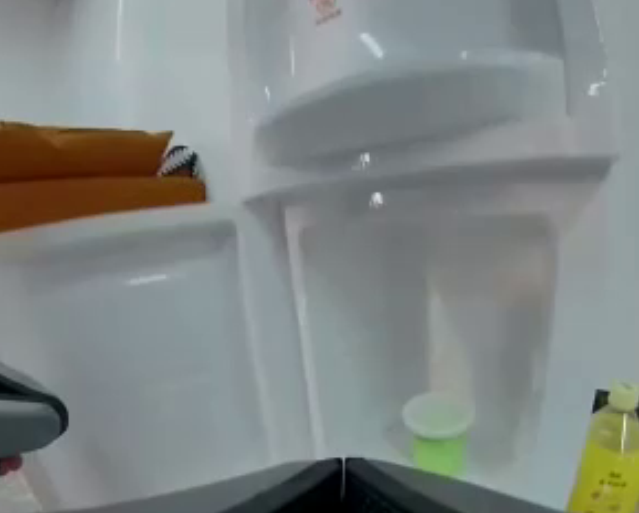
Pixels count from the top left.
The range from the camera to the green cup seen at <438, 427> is 29 centimetres.
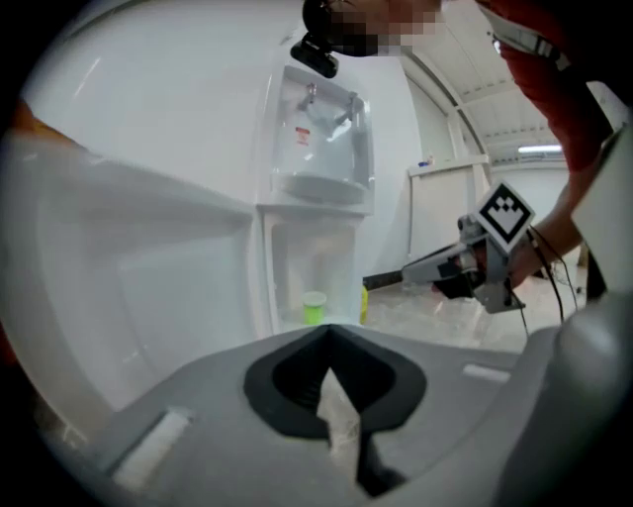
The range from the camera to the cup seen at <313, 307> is 39 centimetres.
